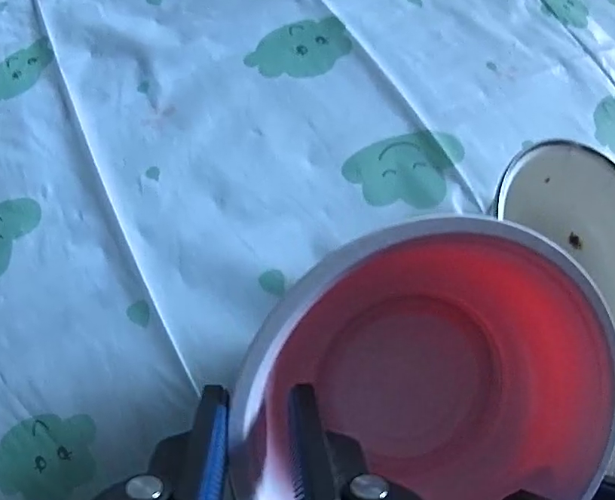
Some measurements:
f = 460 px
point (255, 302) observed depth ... 0.209 metres
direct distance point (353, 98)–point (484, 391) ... 0.170 metres
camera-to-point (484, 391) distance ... 0.152 metres
